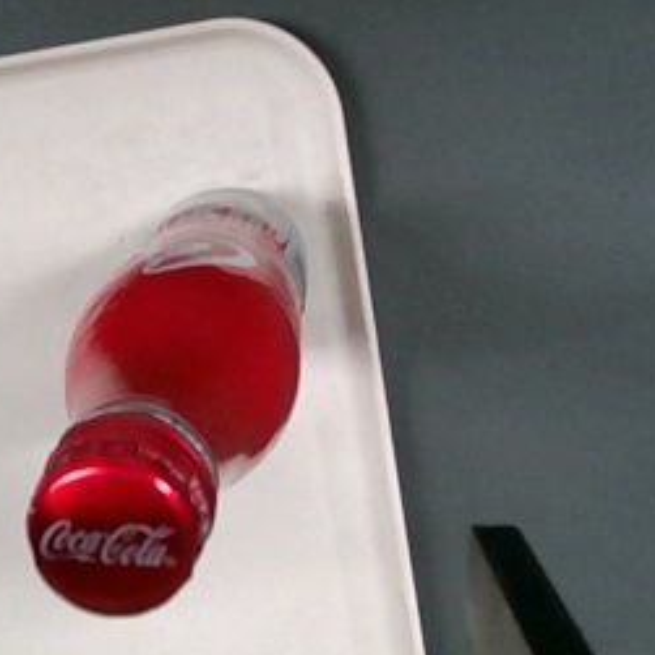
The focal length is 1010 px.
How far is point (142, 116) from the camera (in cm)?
32.6
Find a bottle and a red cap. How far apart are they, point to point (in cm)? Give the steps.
Bottle: at (186, 350), depth ≈ 21.2 cm
Red cap: at (126, 489), depth ≈ 16.6 cm
Offset in the image plane ≈ 1.8 cm
Depth offset = 21.2 - 16.6 = 4.6 cm
Distance = √(offset in the image plane² + depth offset²) = √(1.8² + 4.6²) = 4.9 cm
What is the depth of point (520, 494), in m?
0.340
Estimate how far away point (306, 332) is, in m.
0.334
